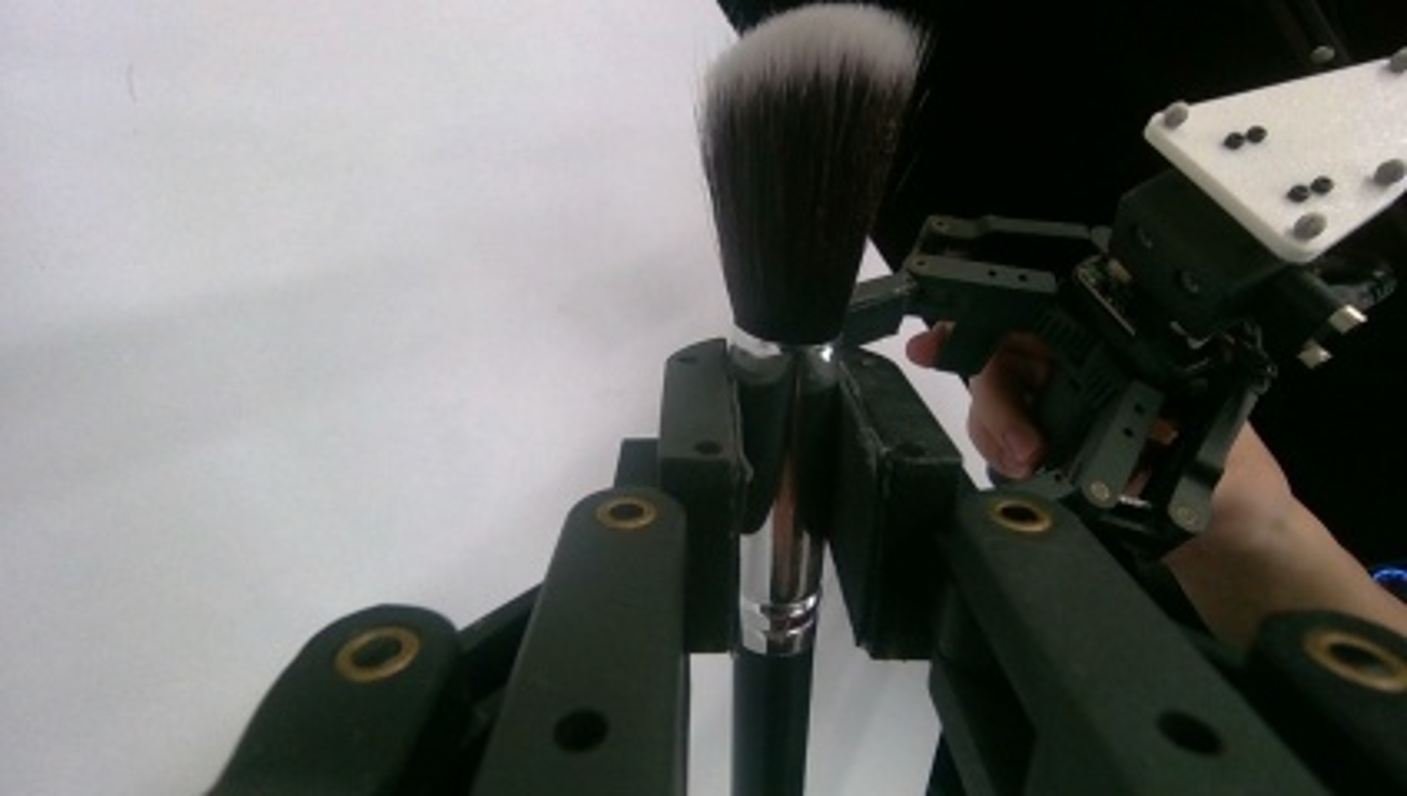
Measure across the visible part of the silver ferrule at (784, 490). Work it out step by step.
True size ≈ 4.4 cm
Edges: (784, 346), (784, 655)
Apparent size = 655 - 346 = 309 px
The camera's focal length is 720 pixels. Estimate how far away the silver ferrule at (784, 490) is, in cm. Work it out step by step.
Depth = focal length · true size / apparent size = 720 · 4.4 / 309 = 10.3 cm
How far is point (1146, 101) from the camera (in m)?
0.905
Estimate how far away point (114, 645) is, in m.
0.130
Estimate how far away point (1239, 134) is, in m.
0.185
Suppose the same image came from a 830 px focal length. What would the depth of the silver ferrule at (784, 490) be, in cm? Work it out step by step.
Depth = focal length · true size / apparent size = 830 · 4.4 / 309 = 11.8 cm
